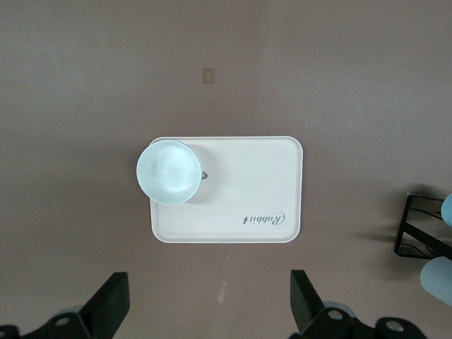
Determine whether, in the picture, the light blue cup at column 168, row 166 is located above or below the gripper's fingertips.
Above.

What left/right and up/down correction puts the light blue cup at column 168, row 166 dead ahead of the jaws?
Left: 107 millimetres and up: 42 millimetres.

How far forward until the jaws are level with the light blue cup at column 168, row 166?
375 millimetres.

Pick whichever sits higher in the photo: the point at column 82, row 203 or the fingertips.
The point at column 82, row 203.

